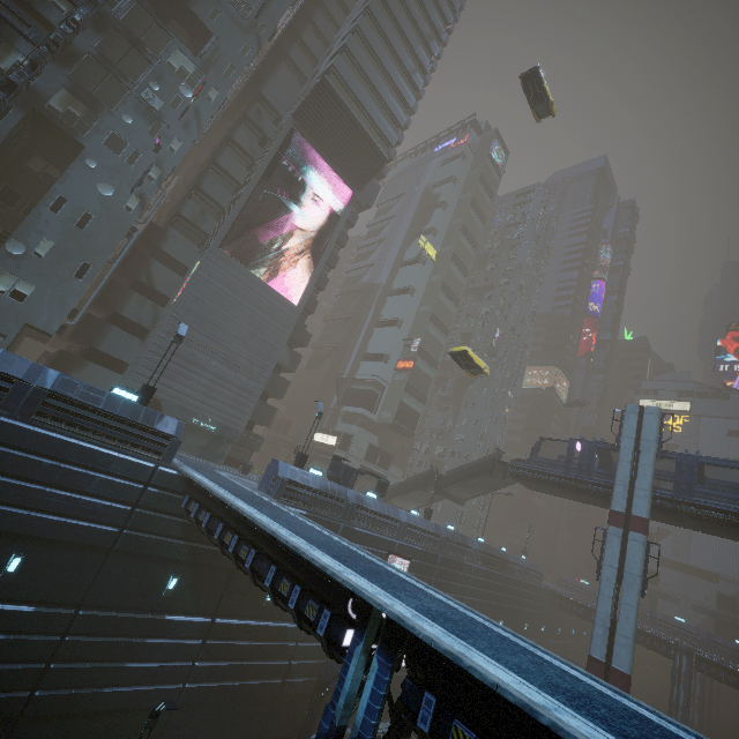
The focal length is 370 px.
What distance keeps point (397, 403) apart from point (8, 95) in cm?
4436

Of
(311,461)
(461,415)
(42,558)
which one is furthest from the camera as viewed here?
(461,415)

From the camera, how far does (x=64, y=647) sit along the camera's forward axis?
1446 cm

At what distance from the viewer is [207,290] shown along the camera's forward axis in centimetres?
2875

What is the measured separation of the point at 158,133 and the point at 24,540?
2796 cm

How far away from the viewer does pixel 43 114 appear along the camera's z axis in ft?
76.4

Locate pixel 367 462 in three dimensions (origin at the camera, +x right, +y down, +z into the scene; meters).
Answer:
(-0.24, 13.03, 51.81)

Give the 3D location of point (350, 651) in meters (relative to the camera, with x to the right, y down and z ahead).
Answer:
(-0.42, 6.29, 8.23)

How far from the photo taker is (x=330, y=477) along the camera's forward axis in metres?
28.2

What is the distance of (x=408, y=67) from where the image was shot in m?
39.8

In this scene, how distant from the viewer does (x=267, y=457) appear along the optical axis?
61.9 metres

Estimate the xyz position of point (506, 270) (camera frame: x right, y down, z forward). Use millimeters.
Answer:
(27658, -19956, 74688)

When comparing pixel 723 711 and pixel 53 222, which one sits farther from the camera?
pixel 723 711

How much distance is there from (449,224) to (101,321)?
54860mm

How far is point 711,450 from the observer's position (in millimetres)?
75000

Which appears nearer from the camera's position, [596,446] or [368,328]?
[596,446]

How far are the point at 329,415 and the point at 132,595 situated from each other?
4028 cm

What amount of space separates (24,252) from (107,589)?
67.9ft

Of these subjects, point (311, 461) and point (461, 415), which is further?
point (461, 415)

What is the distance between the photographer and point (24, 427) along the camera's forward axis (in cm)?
1363

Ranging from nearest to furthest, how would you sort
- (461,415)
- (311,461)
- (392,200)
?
(311,461) < (461,415) < (392,200)

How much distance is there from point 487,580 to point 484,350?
38.7 m

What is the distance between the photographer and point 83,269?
2488cm
